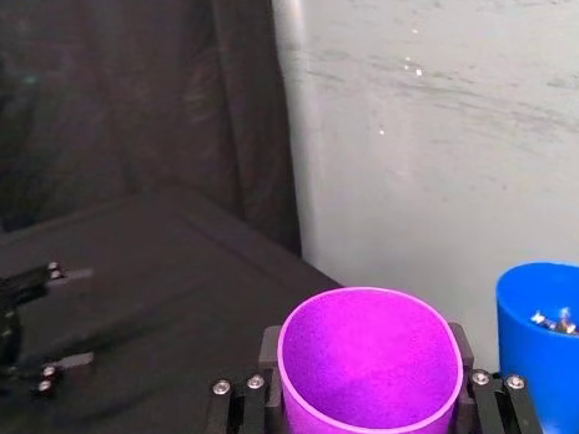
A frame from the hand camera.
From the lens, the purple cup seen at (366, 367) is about 170mm away.
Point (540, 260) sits 633mm from the camera.
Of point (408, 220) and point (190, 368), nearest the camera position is point (190, 368).
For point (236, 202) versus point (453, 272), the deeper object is point (236, 202).
